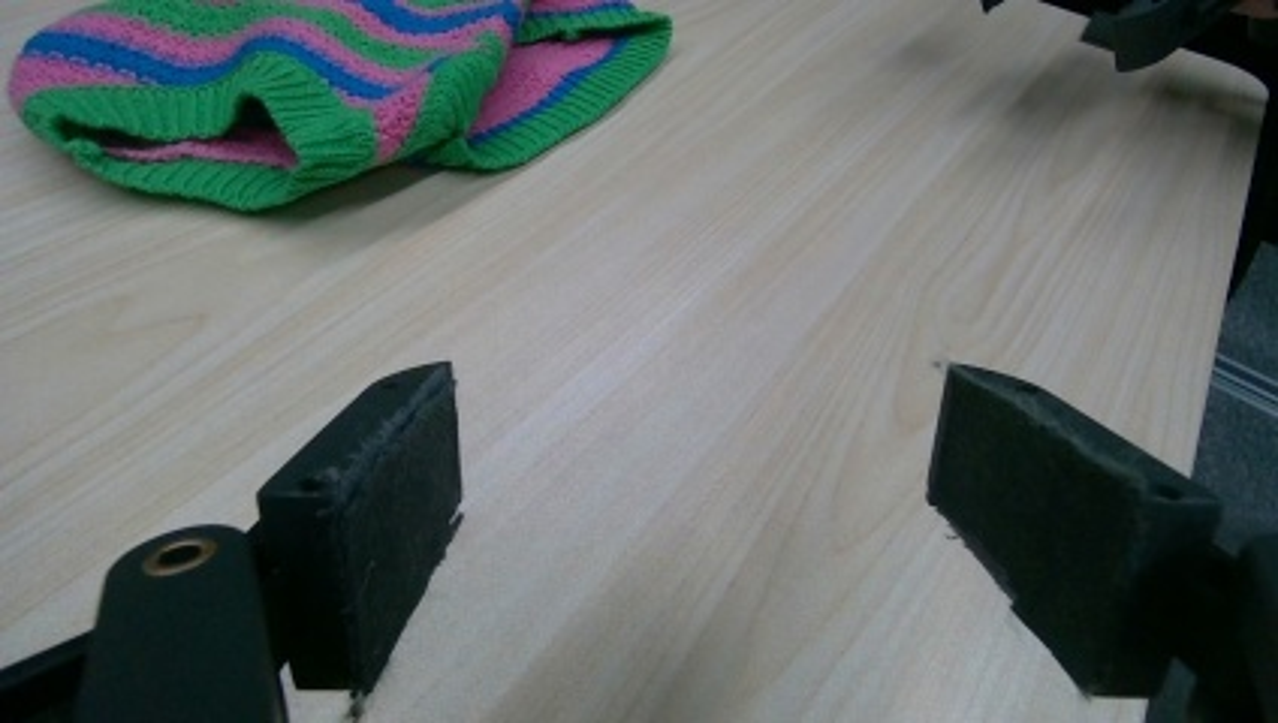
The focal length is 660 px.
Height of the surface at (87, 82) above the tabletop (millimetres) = 18
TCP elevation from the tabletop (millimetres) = 51
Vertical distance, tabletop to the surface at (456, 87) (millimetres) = 30
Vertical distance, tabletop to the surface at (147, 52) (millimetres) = 19
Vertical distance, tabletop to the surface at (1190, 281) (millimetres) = 0
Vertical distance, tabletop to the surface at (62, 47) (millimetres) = 22
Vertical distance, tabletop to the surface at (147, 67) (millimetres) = 17
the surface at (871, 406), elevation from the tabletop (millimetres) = 0
